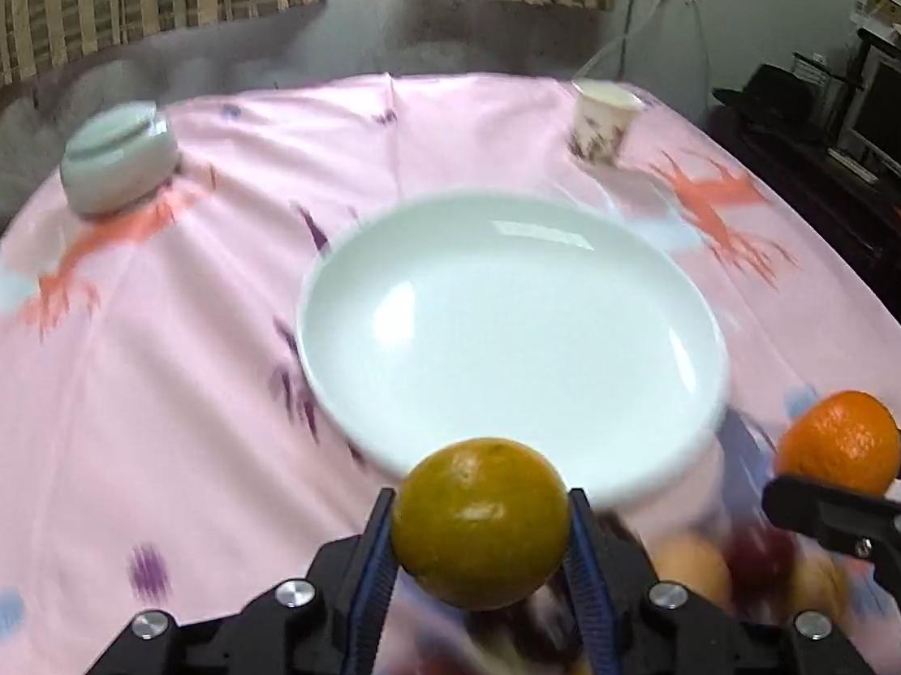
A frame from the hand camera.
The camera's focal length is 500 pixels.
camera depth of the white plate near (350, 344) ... 285 mm
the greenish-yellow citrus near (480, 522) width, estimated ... 38 mm
